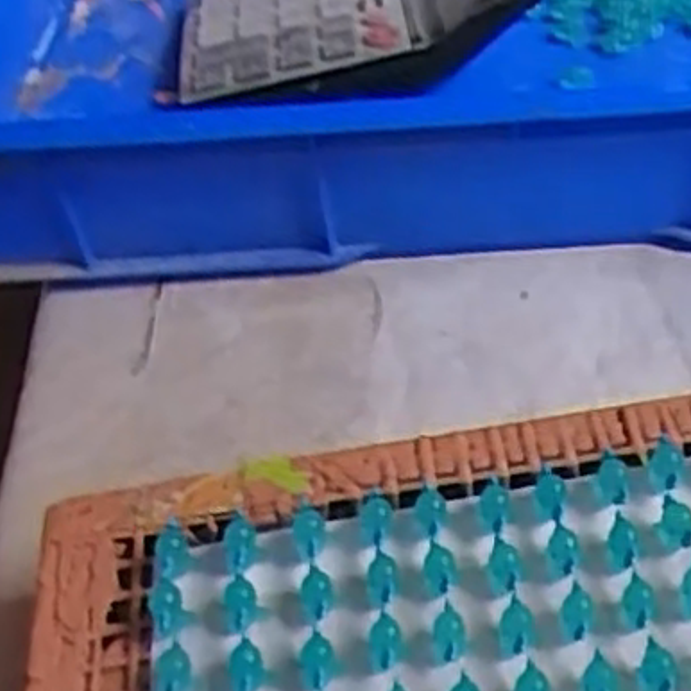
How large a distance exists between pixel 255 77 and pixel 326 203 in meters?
0.114

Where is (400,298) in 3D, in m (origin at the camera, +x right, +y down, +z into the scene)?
(0.026, -0.022, 0.550)

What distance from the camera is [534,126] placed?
0.497 metres

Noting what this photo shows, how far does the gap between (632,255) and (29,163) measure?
275mm

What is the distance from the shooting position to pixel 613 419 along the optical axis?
1.330ft

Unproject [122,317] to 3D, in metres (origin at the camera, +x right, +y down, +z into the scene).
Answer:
(-0.105, -0.013, 0.561)

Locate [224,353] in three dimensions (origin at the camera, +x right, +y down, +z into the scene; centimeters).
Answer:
(-5.5, 0.4, 53.9)

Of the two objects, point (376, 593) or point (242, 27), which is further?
point (242, 27)

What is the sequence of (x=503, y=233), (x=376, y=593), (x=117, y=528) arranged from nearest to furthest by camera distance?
(x=376, y=593) < (x=117, y=528) < (x=503, y=233)

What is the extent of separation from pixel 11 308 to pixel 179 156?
3.952 ft

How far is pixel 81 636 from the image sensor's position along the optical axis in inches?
14.66

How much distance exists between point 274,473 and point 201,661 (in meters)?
0.075

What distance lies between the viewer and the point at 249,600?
14.16 inches

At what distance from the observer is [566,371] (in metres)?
0.511

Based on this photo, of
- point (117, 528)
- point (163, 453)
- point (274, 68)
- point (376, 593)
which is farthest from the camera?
point (274, 68)

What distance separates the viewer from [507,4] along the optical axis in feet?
1.965

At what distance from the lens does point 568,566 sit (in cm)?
36.2

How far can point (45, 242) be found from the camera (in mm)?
576

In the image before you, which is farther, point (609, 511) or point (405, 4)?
point (405, 4)

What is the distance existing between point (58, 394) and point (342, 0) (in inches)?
11.29

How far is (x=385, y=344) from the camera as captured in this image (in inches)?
21.14

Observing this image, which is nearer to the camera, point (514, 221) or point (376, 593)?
point (376, 593)

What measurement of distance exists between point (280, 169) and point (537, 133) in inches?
4.54
